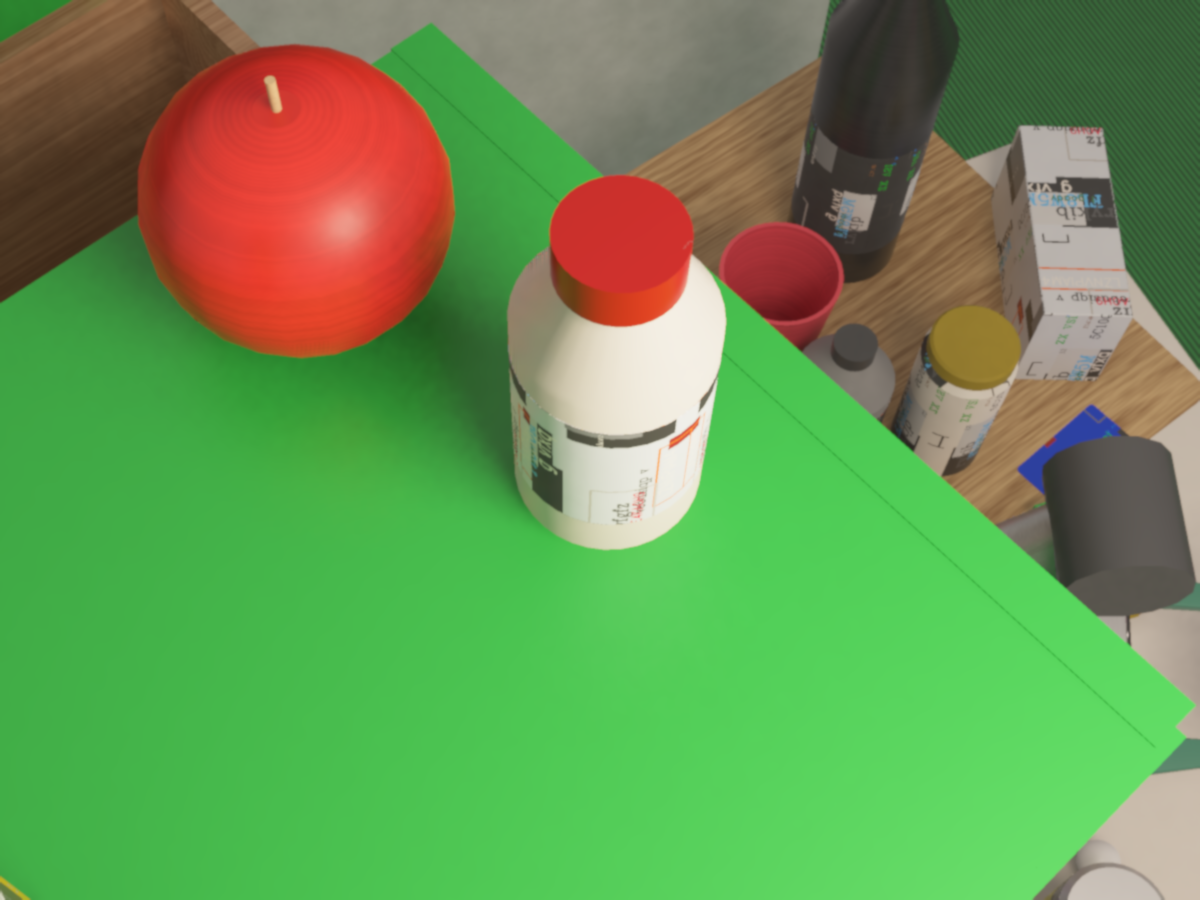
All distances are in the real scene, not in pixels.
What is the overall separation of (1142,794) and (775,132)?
59.6 cm

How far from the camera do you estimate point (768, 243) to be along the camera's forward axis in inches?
45.77

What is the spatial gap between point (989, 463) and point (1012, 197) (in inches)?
8.33

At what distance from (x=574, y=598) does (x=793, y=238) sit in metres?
0.78

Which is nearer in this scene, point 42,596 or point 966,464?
point 42,596

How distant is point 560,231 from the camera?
1.099 feet

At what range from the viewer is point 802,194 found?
1209 millimetres

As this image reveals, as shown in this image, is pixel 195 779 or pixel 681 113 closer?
pixel 195 779

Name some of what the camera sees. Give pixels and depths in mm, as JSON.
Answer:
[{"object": "bottle", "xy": [613, 365], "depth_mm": 346}, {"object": "cup", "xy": [784, 278], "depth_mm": 1192}]

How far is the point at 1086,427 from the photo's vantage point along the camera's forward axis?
47.52 inches

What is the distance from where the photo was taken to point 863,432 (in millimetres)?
433

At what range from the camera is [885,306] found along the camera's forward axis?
1255mm

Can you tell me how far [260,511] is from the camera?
418 millimetres

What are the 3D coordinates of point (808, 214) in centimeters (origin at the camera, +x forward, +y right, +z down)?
(121.4, 15.7, -17.7)

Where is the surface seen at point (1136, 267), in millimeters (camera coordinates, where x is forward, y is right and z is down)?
(2244, 747, -254)

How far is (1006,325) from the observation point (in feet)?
3.55

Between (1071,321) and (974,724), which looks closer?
(974,724)

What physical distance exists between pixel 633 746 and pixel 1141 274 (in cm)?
201.7
